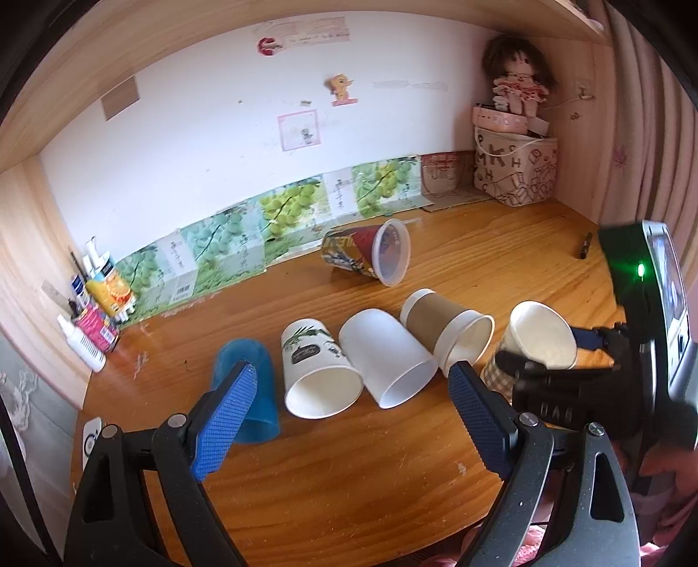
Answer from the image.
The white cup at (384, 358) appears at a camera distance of 9.0 inches.
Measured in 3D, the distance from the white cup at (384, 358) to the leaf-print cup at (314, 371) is 2.4 inches.
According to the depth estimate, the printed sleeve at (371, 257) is 12.9 inches from the camera.
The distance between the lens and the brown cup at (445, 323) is 9.1 inches.
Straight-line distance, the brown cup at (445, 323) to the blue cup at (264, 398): 7.0 inches.
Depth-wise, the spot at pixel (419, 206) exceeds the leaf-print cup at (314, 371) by 12.8 inches.
